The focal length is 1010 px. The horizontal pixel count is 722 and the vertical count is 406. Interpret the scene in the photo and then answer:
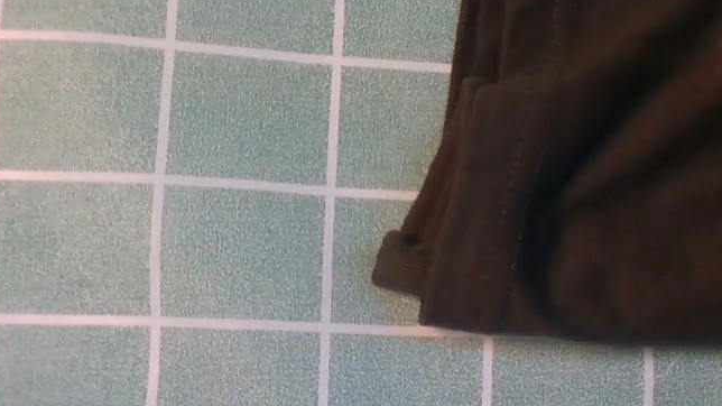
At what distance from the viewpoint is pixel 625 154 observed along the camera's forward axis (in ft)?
0.94

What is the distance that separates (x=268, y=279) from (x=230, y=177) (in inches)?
1.24

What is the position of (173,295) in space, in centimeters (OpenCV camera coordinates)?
(-5.2, 2.6, 29.2)

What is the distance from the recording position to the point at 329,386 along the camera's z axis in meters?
0.29

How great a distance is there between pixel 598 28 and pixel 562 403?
11.2 cm

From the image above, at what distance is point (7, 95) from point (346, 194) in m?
0.10

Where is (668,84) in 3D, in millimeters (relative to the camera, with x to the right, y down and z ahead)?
(91, -35, 292)

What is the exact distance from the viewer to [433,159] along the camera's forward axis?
29.6cm

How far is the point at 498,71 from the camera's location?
29.8 cm

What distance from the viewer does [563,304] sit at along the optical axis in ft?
0.93

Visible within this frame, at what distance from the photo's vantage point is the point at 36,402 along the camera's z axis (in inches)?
11.27

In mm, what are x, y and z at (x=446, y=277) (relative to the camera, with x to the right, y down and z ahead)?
(24, 21, 284)

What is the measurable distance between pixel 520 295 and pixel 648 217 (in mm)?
44

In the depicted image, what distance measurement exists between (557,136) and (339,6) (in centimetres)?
7.7

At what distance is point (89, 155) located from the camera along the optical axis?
296 millimetres

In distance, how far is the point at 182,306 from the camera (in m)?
0.29

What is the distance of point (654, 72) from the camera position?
0.958ft

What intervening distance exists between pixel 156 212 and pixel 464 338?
3.75 inches
